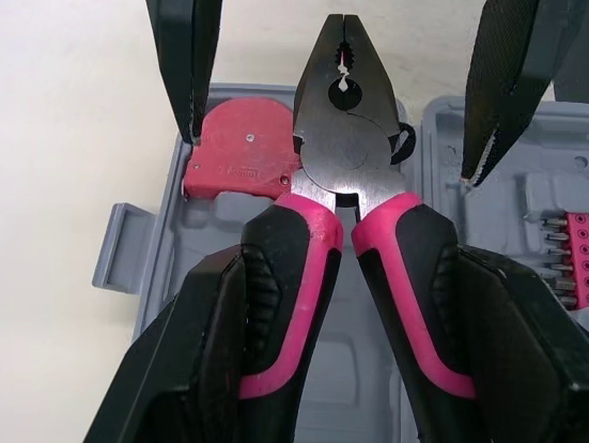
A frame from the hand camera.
Distance from camera: which is greater, the spot at pixel (186, 229) or the spot at pixel (279, 409)?
The spot at pixel (186, 229)
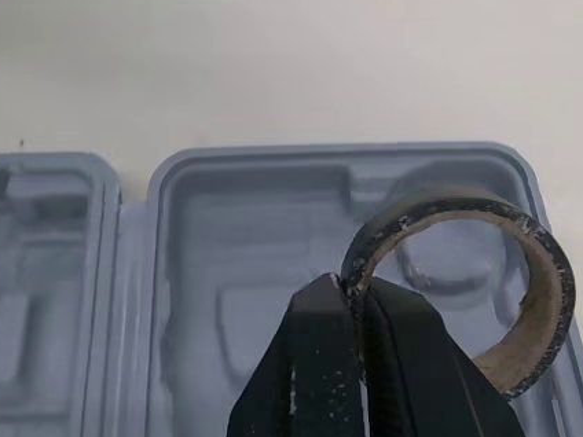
Distance from camera: which is greater, the spot at pixel (80, 287) or the spot at pixel (365, 135)?
The spot at pixel (365, 135)
